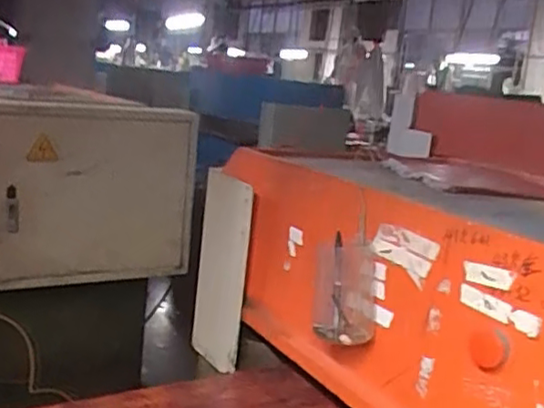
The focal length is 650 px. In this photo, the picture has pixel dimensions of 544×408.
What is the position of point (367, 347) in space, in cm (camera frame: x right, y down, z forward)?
(11.7, 17.5, 79.8)

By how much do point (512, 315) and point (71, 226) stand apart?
1.367 meters

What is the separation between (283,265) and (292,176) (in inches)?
5.51

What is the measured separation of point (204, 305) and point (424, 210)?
1.849ft

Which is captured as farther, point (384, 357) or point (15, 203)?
point (15, 203)

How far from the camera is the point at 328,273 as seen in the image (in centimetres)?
77.4

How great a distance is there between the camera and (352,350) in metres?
0.823

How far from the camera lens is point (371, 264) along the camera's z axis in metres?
0.786

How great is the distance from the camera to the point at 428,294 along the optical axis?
721 mm

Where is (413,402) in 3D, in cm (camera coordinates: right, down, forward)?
(16.1, 22.7, 74.5)

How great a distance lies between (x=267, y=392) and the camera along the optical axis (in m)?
0.984

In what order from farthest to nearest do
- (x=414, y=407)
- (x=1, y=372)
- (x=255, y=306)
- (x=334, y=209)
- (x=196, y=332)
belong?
1. (x=1, y=372)
2. (x=196, y=332)
3. (x=255, y=306)
4. (x=334, y=209)
5. (x=414, y=407)

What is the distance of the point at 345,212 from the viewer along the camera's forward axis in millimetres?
851

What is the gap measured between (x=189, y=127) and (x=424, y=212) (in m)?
1.291

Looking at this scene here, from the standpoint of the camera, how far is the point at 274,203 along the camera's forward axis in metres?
1.040

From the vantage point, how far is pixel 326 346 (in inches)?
34.40

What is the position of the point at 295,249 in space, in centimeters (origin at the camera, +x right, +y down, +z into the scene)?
(3.5, 6.6, 95.4)

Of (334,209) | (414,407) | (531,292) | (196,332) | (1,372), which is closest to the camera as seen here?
(531,292)

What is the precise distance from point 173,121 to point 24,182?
17.14 inches

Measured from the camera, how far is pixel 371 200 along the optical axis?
0.798m

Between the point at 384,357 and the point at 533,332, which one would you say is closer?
the point at 533,332

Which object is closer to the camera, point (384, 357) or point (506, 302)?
point (506, 302)

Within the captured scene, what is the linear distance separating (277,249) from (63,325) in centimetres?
118.9
